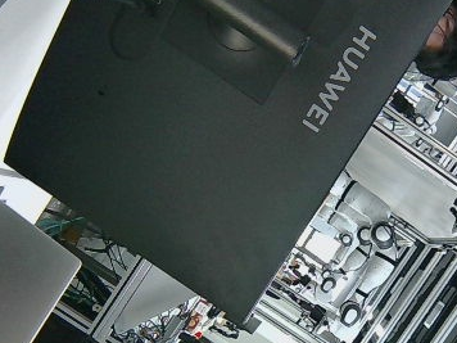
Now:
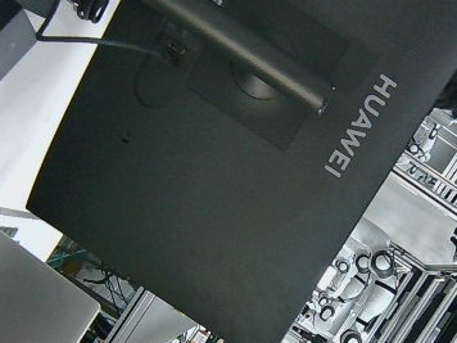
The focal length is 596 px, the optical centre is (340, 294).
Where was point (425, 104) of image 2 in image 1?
[405, 58]
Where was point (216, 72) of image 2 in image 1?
[193, 23]
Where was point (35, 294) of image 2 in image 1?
[17, 251]
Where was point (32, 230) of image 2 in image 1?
[19, 190]
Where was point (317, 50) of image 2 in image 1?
[296, 0]
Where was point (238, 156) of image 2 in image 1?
[215, 109]
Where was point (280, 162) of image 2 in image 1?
[258, 116]
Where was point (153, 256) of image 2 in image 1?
[131, 212]
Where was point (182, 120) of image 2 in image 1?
[159, 72]
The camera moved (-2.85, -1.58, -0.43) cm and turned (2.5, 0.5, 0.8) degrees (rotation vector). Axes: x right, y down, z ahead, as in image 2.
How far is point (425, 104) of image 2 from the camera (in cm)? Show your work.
In image 1: (405, 58)
Lens distortion: small
Without the rotation = (405, 58) rotated by (-2.5, -0.5, -0.8) degrees = (396, 87)
Disparity in x = 396 - 425 = -29 px
Pixels from centre = 396 - 340 = 56 px
Depth = (focal length · move right - pixels from centre · move ahead) / disparity = (596 · (-2.85) - 56 · (-0.43)) / (-29) = (-1698.6 - (-24.08)) / (-29) = -1674.52 / (-29) = 57.7 cm
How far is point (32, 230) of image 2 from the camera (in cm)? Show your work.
In image 1: (19, 190)
Lens distortion: small
Without the rotation = (19, 190) rotated by (-2.5, -0.5, -0.8) degrees = (13, 221)
Disparity in x = 13 - 32 = -19 px
Pixels from centre = 13 - 340 = -327 px
Depth = (focal length · move right - pixels from centre · move ahead) / disparity = (596 · (-2.85) - (-327) · (-0.43)) / (-19) = (-1698.6 - 140.61) / (-19) = -1839.21 / (-19) = 96.8 cm
